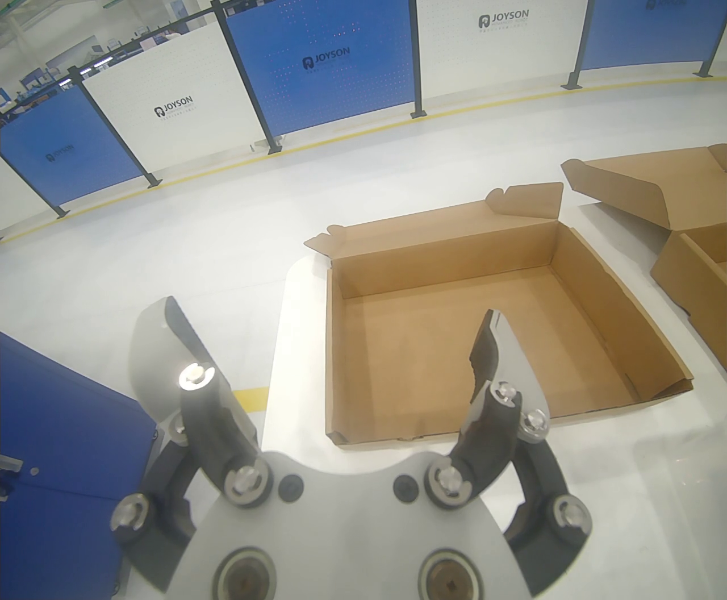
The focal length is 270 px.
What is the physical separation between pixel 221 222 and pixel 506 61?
2.963m

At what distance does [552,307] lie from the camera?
337 millimetres

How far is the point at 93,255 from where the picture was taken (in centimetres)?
231.4

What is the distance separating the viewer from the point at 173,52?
7.199ft

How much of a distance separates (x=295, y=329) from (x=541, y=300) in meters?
0.334

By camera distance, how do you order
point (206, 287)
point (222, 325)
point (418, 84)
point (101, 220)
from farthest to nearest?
point (101, 220), point (418, 84), point (206, 287), point (222, 325)

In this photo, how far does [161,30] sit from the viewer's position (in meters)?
2.098

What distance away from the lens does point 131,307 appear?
1720 millimetres

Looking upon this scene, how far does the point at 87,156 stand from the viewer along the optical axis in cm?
281.7

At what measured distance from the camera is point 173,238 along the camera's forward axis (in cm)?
215.6

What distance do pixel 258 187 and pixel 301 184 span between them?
449mm

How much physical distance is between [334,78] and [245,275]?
2.130 m

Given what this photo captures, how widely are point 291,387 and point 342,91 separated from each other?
10.058ft

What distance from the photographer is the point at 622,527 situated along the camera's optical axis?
199 millimetres

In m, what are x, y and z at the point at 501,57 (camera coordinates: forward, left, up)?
(2.328, -1.365, 2.221)

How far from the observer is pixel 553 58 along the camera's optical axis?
7.566 feet

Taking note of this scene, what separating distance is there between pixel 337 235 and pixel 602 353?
468mm

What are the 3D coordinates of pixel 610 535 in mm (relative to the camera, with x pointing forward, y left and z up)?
(198, -214, -196)

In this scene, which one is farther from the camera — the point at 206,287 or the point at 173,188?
the point at 173,188

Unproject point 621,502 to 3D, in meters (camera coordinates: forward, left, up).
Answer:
(0.209, -0.233, -0.176)

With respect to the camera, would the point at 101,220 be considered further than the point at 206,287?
Yes

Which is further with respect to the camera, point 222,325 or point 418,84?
point 418,84

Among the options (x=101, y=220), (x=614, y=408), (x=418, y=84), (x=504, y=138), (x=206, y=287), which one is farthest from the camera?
(x=101, y=220)
